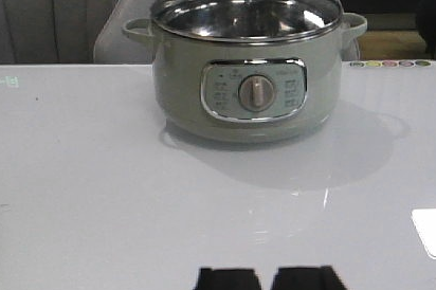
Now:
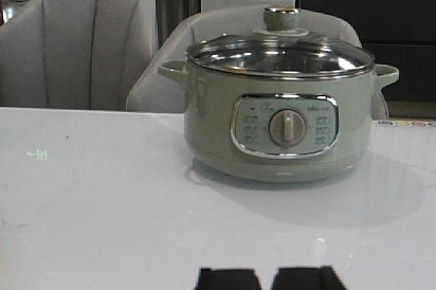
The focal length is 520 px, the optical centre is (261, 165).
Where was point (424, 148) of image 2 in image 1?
[394, 93]
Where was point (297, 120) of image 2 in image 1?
[266, 85]
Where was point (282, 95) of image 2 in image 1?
[250, 61]
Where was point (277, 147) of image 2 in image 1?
[248, 112]
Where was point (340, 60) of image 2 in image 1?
[308, 15]
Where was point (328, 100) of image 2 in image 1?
[296, 62]
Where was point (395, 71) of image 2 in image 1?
[363, 21]
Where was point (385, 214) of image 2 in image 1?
[355, 171]
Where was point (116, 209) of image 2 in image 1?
[95, 180]
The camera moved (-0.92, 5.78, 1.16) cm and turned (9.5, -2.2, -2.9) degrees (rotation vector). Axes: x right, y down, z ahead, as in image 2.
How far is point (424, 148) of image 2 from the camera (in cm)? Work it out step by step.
In image 1: (394, 93)
Lens distortion: small
With the camera's turn undone = (394, 93) rotated by (-9.5, 2.2, 2.9) degrees = (416, 187)
Parallax in y = 187 − 148 = 39 px
Pixels from centre = 187 − 165 = 22 px
Depth = (focal length × move down − pixels from centre × move ahead) ÷ parallax = (520 × 5.78 − 22 × 1.16) ÷ 39 = (3005.6 − 25.52) ÷ 39 = 2980.08 ÷ 39 = 76.4 cm
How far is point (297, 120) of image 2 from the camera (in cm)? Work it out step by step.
In image 1: (266, 85)
Lens distortion: small
With the camera's turn undone = (266, 85) rotated by (-9.5, 2.2, 2.9) degrees = (288, 173)
Parallax in y = 173 − 120 = 53 px
Pixels from centre = 173 − 165 = 8 px
Depth = (focal length × move down − pixels from centre × move ahead) ÷ parallax = (520 × 5.78 − 8 × 1.16) ÷ 53 = (3005.6 − 9.28) ÷ 53 = 2996.32 ÷ 53 = 56.5 cm
